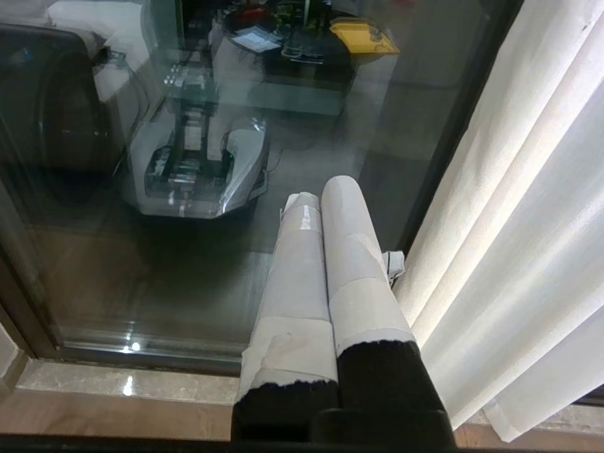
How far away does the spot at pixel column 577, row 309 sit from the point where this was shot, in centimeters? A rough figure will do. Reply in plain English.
From the lens, the spot at pixel column 577, row 309 is about 59 cm away.
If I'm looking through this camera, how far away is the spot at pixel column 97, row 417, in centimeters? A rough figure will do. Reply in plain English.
The range from the camera to the spot at pixel column 97, row 417 is 98 cm.
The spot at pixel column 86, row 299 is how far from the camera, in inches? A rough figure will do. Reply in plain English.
The spot at pixel column 86, row 299 sits 37 in from the camera.
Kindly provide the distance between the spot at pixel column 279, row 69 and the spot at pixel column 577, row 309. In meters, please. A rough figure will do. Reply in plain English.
The spot at pixel column 279, row 69 and the spot at pixel column 577, row 309 are 0.54 m apart.
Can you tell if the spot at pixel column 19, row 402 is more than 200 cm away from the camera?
No
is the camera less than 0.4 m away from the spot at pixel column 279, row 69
No
